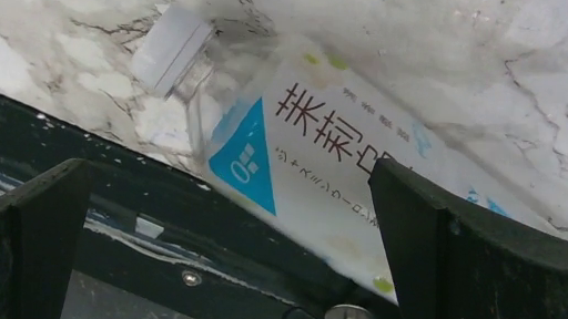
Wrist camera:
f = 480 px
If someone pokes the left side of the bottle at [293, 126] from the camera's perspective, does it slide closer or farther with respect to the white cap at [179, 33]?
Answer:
farther
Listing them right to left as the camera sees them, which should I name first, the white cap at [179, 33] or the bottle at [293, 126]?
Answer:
the bottle
